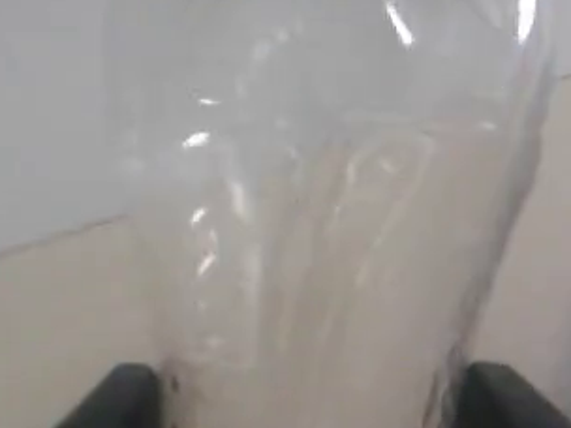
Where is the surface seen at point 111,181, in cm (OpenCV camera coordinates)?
(-9.6, -1.8, 51.8)

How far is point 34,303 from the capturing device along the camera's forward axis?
1.781ft

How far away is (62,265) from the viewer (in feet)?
1.825

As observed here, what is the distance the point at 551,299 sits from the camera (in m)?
0.532

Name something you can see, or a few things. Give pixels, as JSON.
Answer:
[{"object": "clear bottle", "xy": [322, 229]}]

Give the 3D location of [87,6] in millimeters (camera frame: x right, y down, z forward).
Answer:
(-86, -90, 408)

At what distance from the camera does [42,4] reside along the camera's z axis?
39.8 cm

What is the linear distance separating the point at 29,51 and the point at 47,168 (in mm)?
85

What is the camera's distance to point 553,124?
23.91 inches

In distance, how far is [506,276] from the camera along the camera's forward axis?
539 millimetres

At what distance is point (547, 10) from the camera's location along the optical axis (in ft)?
1.787

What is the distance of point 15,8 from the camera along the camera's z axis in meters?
0.393
